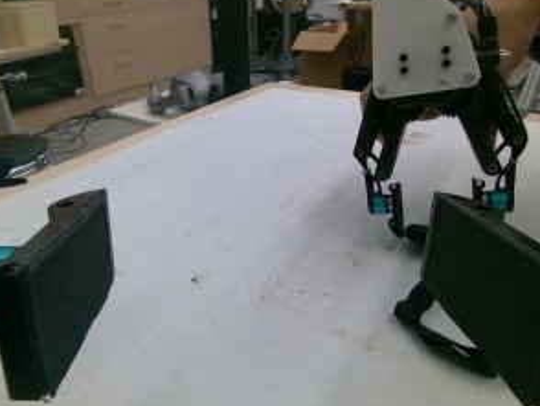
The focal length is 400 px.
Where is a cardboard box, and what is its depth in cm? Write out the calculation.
Position in the image: (320, 45)
Endpoints: (302, 55), (346, 55)
Apparent span = 346 - 302 = 44 px
True span ≈ 24.8 cm
Depth = focal length × true span / apparent span = 400 × 24.8 / 44 = 225.5 cm
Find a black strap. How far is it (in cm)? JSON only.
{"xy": [461, 353], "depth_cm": 21.0}
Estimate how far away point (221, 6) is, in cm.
145.6
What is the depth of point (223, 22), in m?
1.481
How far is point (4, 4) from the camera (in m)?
1.445
